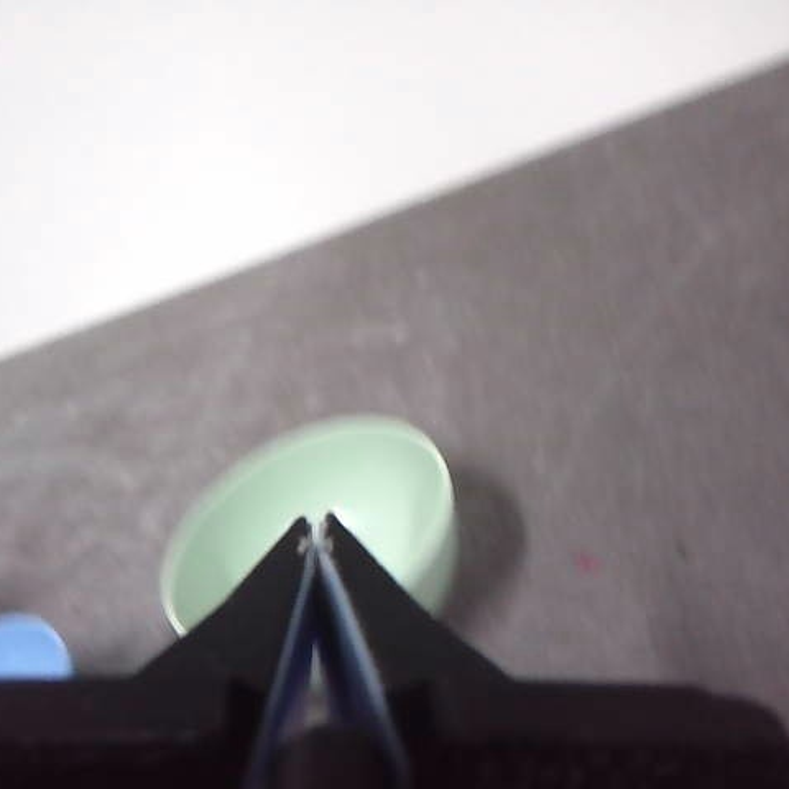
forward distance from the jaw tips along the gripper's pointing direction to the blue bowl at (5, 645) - 17.8 cm
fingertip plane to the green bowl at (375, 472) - 21.6 cm
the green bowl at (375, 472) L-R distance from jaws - 3.0 cm to the right
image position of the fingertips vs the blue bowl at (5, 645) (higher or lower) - higher
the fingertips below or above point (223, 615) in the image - above
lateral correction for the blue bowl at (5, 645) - left
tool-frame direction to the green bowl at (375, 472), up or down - down
